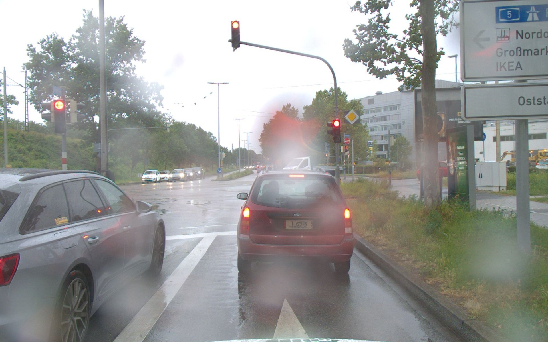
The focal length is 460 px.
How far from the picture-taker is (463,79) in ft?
22.4

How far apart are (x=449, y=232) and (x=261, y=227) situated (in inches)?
168

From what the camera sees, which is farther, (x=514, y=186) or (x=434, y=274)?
(x=514, y=186)

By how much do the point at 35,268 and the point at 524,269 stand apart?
584 centimetres

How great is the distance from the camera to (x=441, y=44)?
6.92 m

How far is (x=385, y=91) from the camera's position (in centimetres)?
718

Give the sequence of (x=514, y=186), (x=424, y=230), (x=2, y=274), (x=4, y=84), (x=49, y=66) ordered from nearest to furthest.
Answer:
(x=2, y=274), (x=424, y=230), (x=514, y=186), (x=4, y=84), (x=49, y=66)

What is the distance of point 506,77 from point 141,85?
63.6m

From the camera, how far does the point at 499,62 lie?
6.76 m

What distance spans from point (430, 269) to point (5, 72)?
42916 mm

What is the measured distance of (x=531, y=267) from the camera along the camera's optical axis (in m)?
6.23

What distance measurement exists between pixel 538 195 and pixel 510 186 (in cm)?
469

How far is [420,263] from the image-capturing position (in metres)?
6.73

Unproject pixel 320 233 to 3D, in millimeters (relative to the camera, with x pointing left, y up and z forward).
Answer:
(-552, -818, 6028)

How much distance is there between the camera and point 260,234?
6070mm

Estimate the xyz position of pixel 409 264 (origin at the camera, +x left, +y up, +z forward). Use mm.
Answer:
(-1923, -1346, 6779)

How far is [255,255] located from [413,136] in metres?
3.07

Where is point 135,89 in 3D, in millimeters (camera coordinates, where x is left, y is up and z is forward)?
(21090, 10999, 67894)

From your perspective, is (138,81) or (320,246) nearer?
(320,246)

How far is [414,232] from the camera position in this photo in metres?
9.18

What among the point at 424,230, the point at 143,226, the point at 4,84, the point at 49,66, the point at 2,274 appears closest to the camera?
the point at 2,274

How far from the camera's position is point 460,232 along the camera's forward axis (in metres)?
8.60

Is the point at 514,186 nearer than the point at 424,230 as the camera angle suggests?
No
